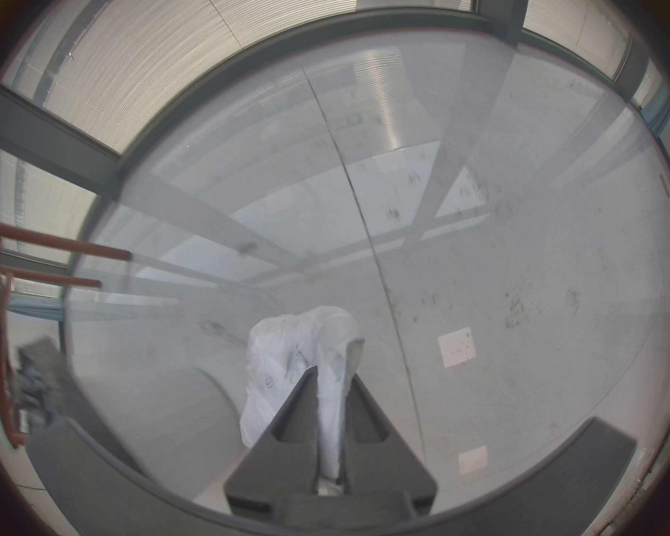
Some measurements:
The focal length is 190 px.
Of pixel column 246, row 252 and pixel column 372, row 209, the one farther from the camera is pixel column 246, row 252.
In the comparison between pixel column 415, row 230 and pixel column 272, row 247, the closer to the camera is pixel column 415, row 230.
Between pixel column 296, row 126 and pixel column 430, row 108, the one that comes first in depth is pixel column 430, row 108.
Pixel column 213, row 274 appears at a camera distance of 10.0 inches.
